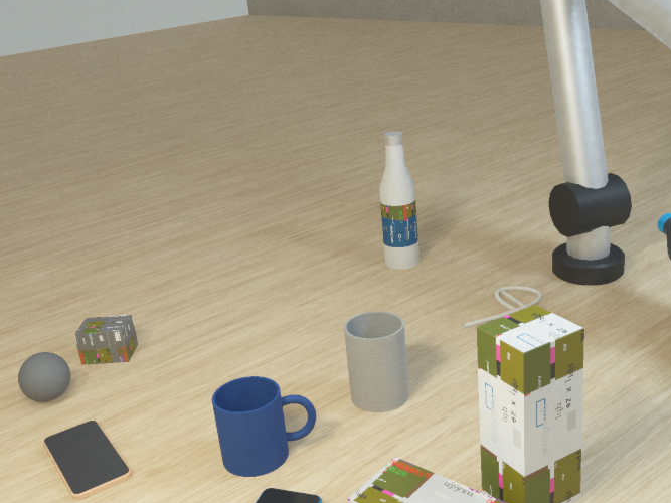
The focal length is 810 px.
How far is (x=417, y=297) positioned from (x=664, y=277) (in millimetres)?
386

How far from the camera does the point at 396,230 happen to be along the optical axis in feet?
4.46

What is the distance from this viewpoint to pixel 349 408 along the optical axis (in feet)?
3.29

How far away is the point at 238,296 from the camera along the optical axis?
1.34 m

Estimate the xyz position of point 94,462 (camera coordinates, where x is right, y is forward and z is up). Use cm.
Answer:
(-28.0, 93.6, -24.5)

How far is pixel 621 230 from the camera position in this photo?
1450mm

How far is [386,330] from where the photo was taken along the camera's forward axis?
1021 mm

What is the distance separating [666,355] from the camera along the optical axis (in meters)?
1.05

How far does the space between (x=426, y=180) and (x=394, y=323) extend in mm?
873

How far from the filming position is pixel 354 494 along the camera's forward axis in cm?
79.8

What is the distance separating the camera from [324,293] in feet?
4.34

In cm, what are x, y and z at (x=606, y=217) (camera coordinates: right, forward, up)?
(41.3, 122.9, 5.2)

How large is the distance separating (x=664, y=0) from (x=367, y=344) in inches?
21.99

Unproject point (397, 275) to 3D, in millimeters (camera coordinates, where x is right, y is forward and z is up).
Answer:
(106, 1363, -40)

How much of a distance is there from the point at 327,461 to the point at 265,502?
97 millimetres

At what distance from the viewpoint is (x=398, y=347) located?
968 millimetres

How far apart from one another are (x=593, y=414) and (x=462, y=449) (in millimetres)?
166
